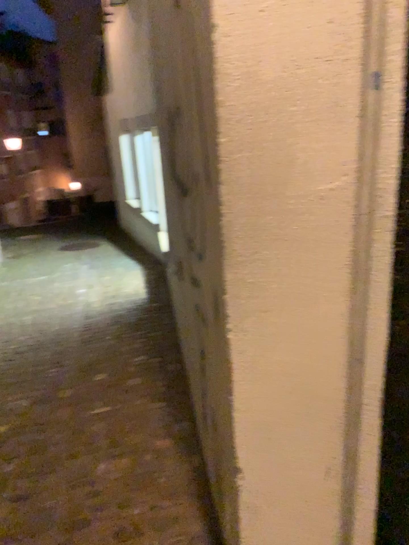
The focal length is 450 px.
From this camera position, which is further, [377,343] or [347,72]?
[377,343]

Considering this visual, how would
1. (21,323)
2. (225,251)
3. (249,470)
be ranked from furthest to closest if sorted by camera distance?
1. (21,323)
2. (249,470)
3. (225,251)

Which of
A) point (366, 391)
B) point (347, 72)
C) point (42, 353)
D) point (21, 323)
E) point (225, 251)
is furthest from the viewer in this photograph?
point (21, 323)

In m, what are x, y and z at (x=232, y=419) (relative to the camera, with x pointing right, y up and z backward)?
(0.06, -0.33, -0.99)

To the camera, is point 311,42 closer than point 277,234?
Yes

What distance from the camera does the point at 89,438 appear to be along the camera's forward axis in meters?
2.12

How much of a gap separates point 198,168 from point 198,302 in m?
0.36

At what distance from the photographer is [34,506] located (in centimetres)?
172

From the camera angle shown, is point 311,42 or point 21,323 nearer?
point 311,42

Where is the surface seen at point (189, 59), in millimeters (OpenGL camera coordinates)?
(-28, 420, -923)

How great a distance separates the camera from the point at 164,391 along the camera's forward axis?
2477mm

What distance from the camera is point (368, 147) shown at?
785mm

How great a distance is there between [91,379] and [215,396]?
1935mm

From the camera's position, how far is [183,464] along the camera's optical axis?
185cm

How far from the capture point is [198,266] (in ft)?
3.53

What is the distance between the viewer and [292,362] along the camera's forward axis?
0.93 meters

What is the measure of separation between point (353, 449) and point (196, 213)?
62 centimetres

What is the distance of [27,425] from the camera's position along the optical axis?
2.29 meters

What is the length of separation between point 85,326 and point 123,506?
2170 millimetres

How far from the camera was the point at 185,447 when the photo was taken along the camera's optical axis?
1.95 meters

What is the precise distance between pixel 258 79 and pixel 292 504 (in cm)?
91

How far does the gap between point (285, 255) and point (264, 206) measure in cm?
10

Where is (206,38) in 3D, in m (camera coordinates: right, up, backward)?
(0.01, 0.39, -0.79)
